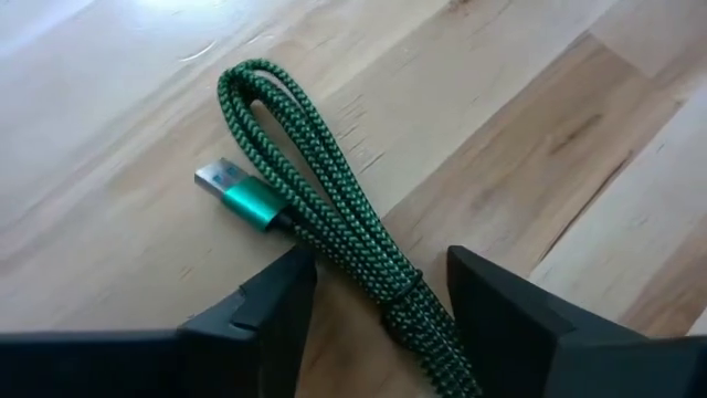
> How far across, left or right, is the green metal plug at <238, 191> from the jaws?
left 4.2 centimeters
